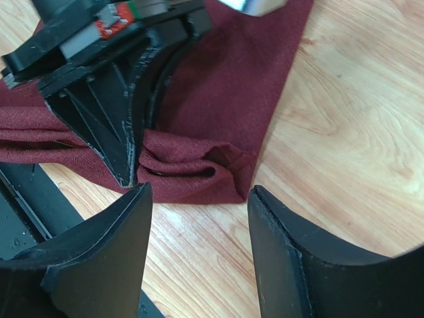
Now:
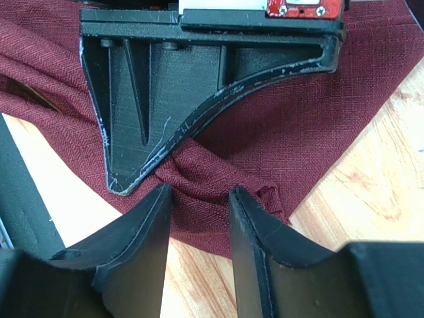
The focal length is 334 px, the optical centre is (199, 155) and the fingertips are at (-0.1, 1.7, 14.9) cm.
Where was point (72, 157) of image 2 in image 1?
[89, 175]
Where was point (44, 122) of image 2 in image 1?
[60, 159]
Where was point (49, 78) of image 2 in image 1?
[50, 131]
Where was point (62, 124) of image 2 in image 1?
[71, 156]
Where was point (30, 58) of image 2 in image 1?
[32, 124]
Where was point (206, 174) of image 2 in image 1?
[167, 151]
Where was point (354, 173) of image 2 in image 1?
[292, 111]
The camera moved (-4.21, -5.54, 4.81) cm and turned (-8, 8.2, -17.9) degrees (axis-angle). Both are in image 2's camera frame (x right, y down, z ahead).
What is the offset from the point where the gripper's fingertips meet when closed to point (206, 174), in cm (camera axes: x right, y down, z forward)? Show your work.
In image 1: (167, 151)
Lens distortion: small
Corrected for the turn = (167, 151) rotated by (8, -8.2, 17.9) degrees = (128, 86)
Parallax in y = 86 - 174 = -88 px
Pixels from centre = 86 - 155 = -69 px
Depth = (focal length * move down - pixels from centre * move ahead) / parallax = (334 * (-5.54) - (-69) * 4.81) / (-88) = (-1850.36 - (-331.89)) / (-88) = -1518.47 / (-88) = 17.3 cm
Right of the camera = (x - centre x) * depth / focal length = (206 - 199) * 17.3 / 334 = 0.4 cm
Down from the camera = (y - centre y) * depth / focal length = (174 - 155) * 17.3 / 334 = 1.0 cm
Offset = (right, down, depth) - fingertips = (0.4, 1.0, 17.3) - (-0.1, 1.7, 14.9) = (0.5, -0.7, 2.4) cm
If I closed now, would that point be between the fingertips? no
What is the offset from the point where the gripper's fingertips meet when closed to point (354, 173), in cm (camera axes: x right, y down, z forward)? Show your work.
In image 1: (292, 111)
Lens distortion: small
Corrected for the turn = (292, 111) rotated by (8, -8.2, 17.9) degrees = (260, 89)
Parallax in x = 260 - 354 = -94 px
Pixels from centre = 260 - 199 = 61 px
Depth = (focal length * move right - pixels from centre * move ahead) / parallax = (334 * (-4.21) - 61 * 4.81) / (-94) = (-1406.14 - 293.41) / (-94) = -1699.55 / (-94) = 18.1 cm
Right of the camera = (x - centre x) * depth / focal length = (354 - 199) * 18.1 / 334 = 8.4 cm
Down from the camera = (y - centre y) * depth / focal length = (173 - 155) * 18.1 / 334 = 1.0 cm
Offset = (right, down, depth) - fingertips = (8.4, 1.0, 18.1) - (-0.1, 1.7, 14.9) = (8.5, -0.7, 3.2) cm
If I closed now, would that point be between the fingertips? no
